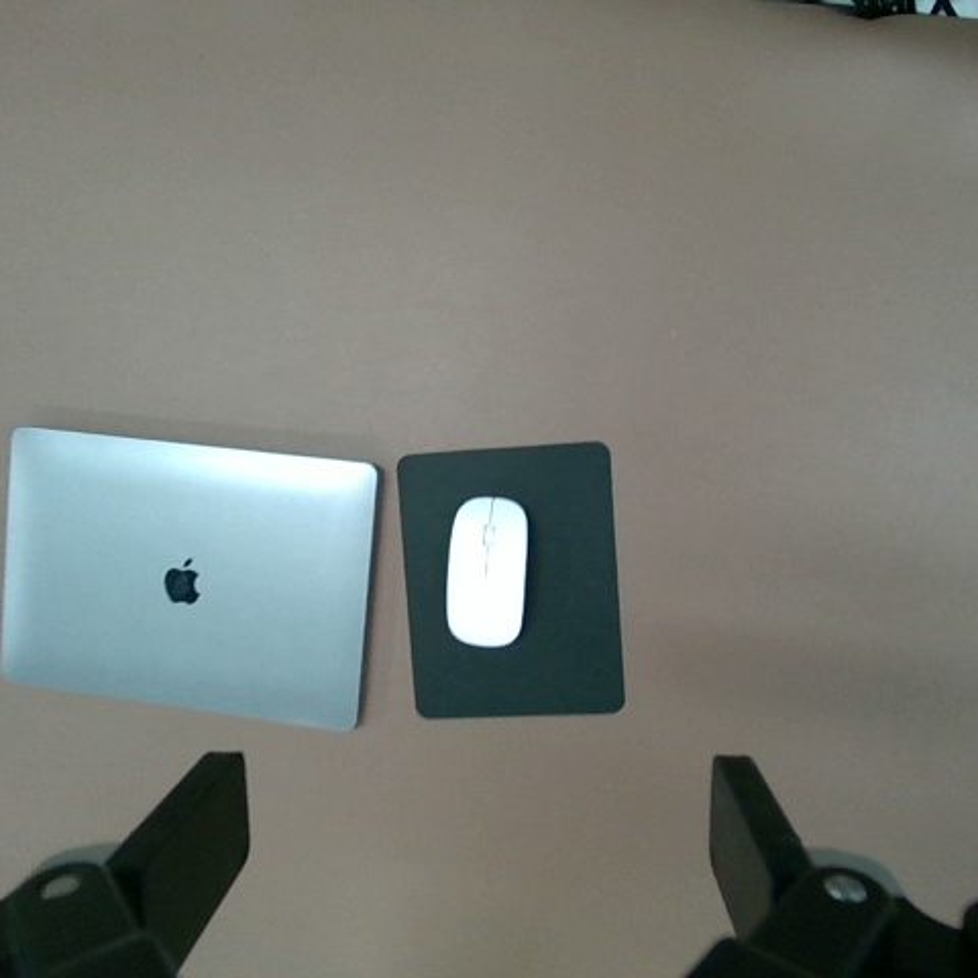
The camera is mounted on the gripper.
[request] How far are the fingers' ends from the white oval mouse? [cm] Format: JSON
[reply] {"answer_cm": 42.6}
